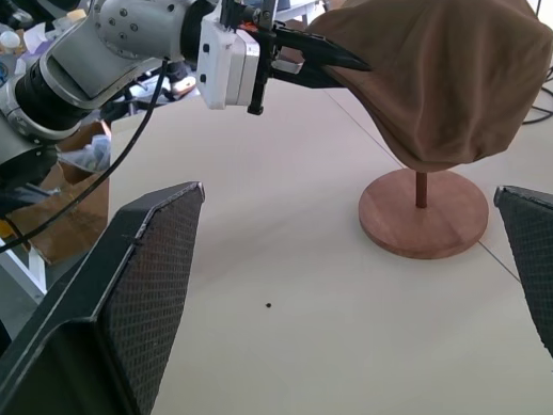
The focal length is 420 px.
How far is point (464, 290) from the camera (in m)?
0.384
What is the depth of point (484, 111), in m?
0.326
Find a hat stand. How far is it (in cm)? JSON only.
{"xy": [414, 223], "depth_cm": 44.8}
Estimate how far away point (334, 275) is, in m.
0.424
